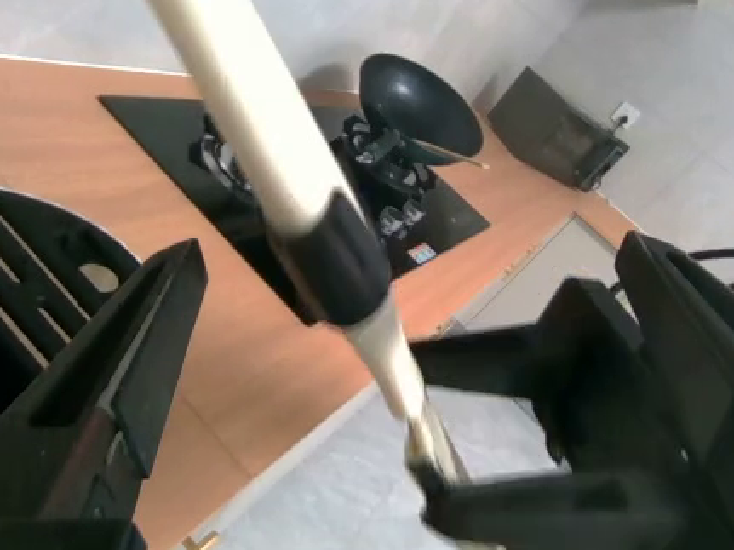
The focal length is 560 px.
Prompt: Need to know the nearer one: the spot at (326, 85) or the black cooktop seen at (171, 120). Answer null if you can't see it.
Response: black cooktop seen at (171, 120)

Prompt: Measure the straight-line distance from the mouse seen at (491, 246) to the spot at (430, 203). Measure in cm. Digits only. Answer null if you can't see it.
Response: null

Prompt: Find a dark pan. Give the pixel, then the depth in cm. Answer null if you can't see it.
Response: (416, 104), 104.7 centimeters

Prompt: distance camera the spot at (378, 525)
Measure in cm. Digits only.
Response: 155.6

Prompt: Pick the nearer of the spot at (118, 155) and the spot at (588, 48).
Response: spot at (118, 155)

